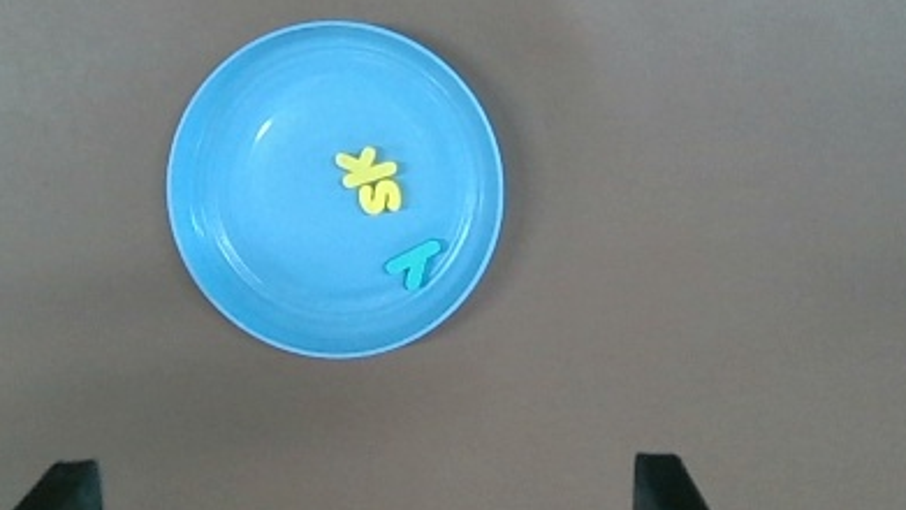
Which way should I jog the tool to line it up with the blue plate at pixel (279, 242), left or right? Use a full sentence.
To grasp the blue plate at pixel (279, 242), the jaws have to slide left.
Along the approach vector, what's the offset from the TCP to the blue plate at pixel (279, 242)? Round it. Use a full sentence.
The approach-axis offset between the TCP and the blue plate at pixel (279, 242) is 38 centimeters.
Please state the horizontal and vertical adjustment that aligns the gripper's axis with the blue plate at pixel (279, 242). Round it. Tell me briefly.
It's 8 centimeters to the left and 4 centimeters down.
